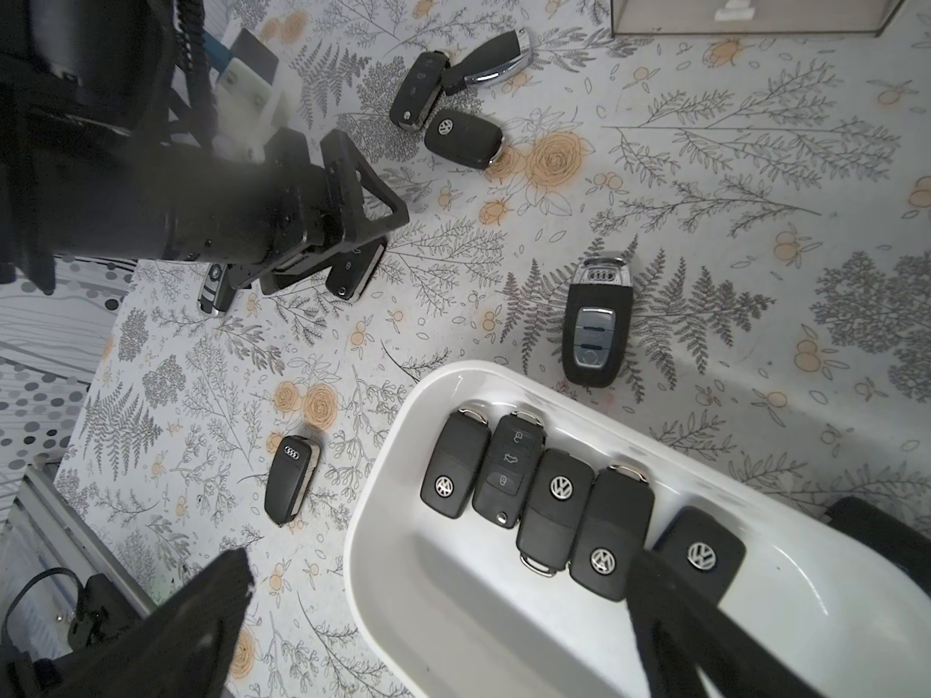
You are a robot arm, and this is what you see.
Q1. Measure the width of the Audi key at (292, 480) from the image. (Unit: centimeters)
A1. About 3.7 centimeters

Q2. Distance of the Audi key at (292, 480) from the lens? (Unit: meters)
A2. About 0.317 meters

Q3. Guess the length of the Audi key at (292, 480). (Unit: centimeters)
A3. About 7.0 centimeters

